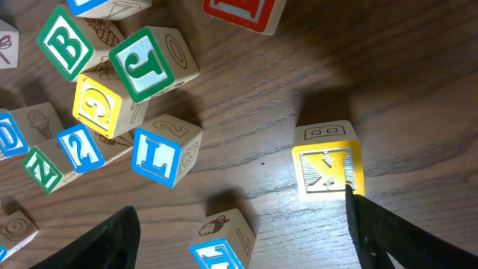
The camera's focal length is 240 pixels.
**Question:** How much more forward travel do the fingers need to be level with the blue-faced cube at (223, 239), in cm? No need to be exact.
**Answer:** 3 centimetres.

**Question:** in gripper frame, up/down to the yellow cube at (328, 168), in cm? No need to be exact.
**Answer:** Up: 1 centimetre.

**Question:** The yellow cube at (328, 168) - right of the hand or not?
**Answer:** Yes.

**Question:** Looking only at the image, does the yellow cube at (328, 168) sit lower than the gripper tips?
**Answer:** No.

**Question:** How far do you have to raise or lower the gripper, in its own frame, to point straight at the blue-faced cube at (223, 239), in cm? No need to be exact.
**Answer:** Down: 5 centimetres.

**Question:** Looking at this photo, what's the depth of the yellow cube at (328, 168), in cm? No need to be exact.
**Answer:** 11 centimetres.

